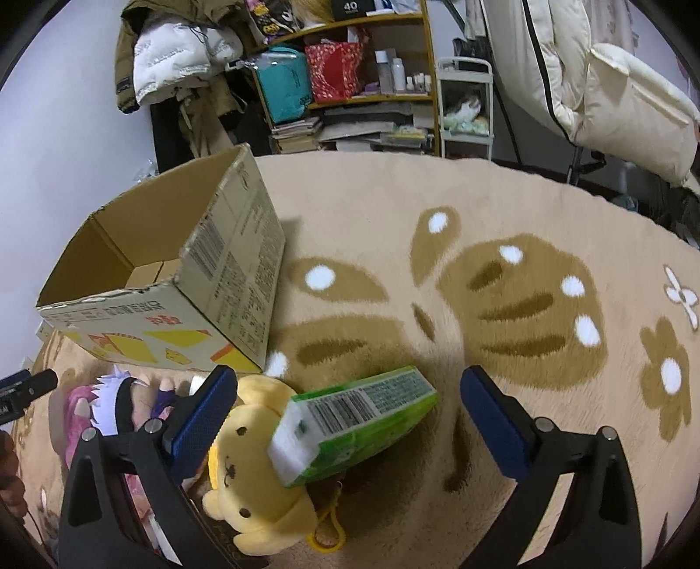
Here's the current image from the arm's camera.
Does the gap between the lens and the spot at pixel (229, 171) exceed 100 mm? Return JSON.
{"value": true}
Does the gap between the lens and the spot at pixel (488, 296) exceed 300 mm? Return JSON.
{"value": false}
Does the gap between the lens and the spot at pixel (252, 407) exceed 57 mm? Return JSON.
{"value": true}
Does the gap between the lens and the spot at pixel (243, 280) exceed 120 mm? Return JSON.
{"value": true}
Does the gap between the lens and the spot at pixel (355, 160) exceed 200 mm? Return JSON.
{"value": true}
